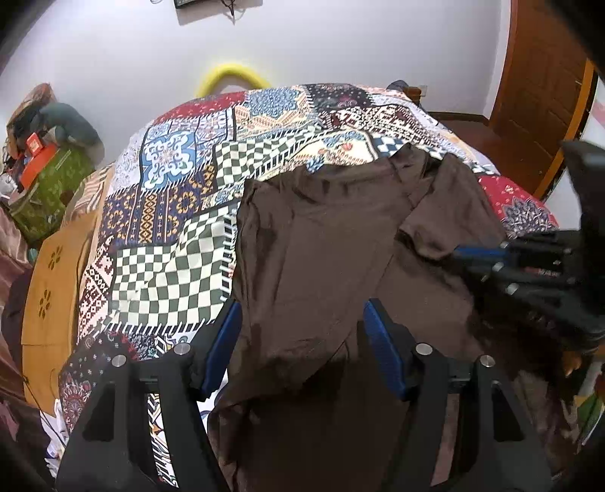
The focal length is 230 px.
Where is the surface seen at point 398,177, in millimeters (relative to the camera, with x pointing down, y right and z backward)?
(-71, 101, -225)

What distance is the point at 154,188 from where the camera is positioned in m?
0.377

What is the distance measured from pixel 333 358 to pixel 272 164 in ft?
0.907

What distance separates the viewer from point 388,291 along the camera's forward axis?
0.511ft

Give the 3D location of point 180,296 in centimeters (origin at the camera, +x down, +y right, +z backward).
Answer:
(5.4, -12.8, -21.5)

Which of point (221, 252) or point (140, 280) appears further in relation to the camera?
point (140, 280)

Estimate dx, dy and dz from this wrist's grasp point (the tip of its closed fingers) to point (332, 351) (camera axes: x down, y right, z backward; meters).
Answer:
(0.034, 0.019, -0.009)

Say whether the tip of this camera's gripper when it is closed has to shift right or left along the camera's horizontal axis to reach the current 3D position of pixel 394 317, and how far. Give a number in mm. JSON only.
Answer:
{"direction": "right", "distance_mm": 63}

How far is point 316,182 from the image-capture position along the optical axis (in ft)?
0.744

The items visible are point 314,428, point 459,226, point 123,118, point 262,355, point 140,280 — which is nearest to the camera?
point 314,428

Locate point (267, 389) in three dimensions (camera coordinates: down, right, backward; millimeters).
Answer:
(92, -22, -125)

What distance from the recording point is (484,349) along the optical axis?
12.2cm

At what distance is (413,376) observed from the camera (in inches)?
2.45

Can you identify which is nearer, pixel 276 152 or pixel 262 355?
pixel 262 355

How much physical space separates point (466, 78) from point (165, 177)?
7.017 feet

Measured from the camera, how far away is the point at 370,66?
1067 millimetres

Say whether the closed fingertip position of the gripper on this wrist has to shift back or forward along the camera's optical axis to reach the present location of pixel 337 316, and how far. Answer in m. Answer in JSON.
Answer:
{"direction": "forward", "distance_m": 0.020}

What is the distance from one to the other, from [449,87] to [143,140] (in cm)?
197.8

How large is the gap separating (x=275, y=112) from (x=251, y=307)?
43.9 centimetres

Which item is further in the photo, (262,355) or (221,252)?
(221,252)

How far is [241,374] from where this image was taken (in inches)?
5.22

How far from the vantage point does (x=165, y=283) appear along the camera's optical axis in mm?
219

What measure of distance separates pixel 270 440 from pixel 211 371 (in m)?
0.093

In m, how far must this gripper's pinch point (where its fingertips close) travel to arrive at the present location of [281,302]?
0.037

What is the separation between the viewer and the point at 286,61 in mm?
963

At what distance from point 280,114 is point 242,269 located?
1.314 ft

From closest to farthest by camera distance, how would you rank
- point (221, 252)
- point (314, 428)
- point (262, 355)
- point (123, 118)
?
point (314, 428) < point (262, 355) < point (221, 252) < point (123, 118)
